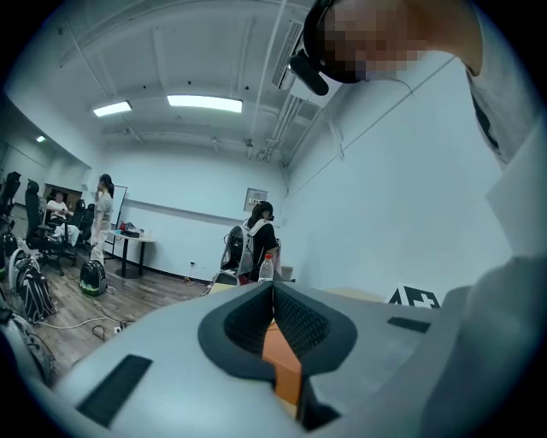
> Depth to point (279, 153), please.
111.1 in
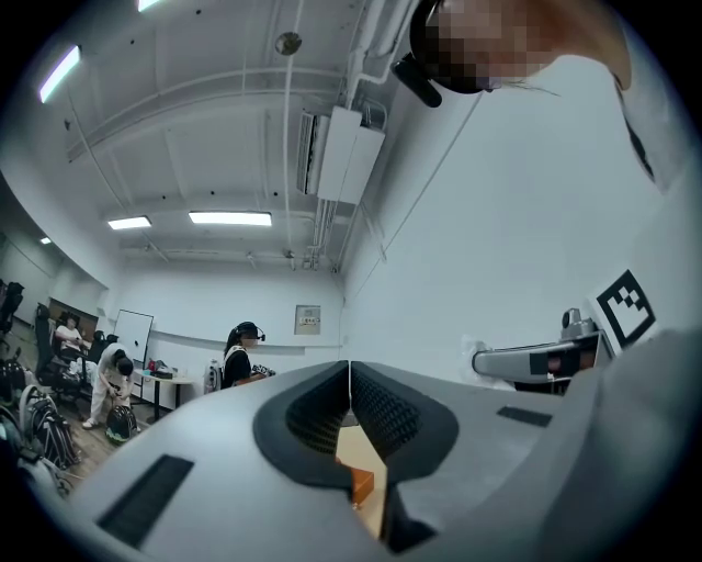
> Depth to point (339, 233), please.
112.8 in
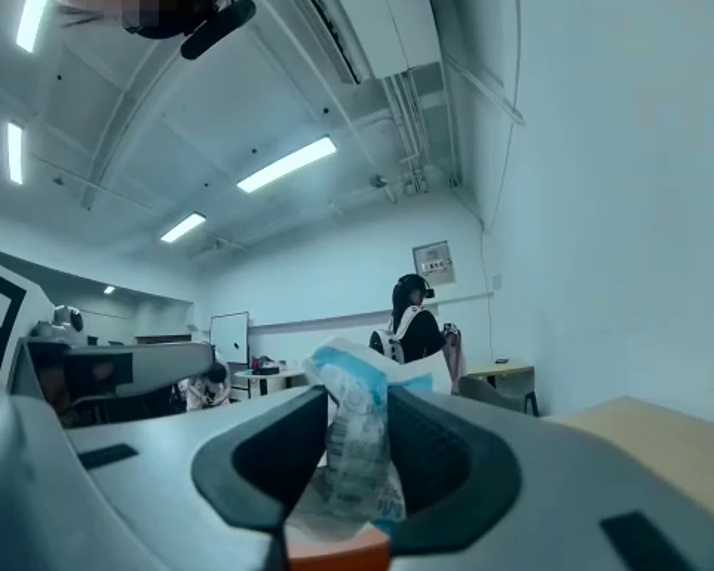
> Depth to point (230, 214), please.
137.3 in
